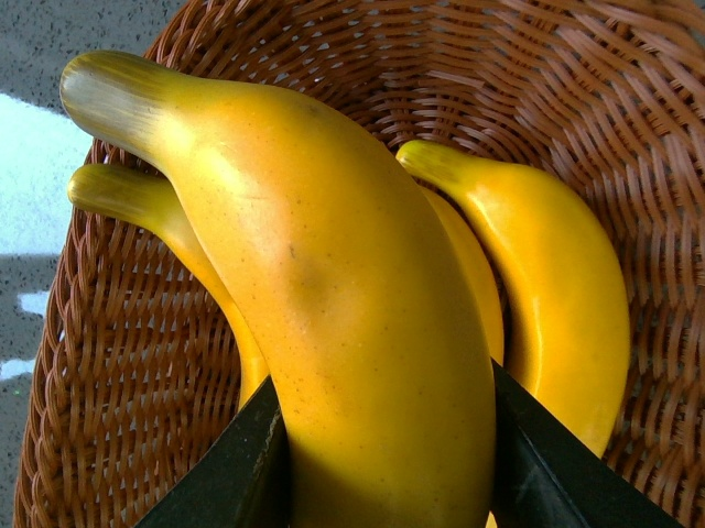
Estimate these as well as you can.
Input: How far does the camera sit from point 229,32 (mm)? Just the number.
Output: 153
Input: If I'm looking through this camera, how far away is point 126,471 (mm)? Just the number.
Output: 190
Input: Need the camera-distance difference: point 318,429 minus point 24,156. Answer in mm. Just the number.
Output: -167
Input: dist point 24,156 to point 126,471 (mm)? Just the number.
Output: 174
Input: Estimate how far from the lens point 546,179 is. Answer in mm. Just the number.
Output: 158
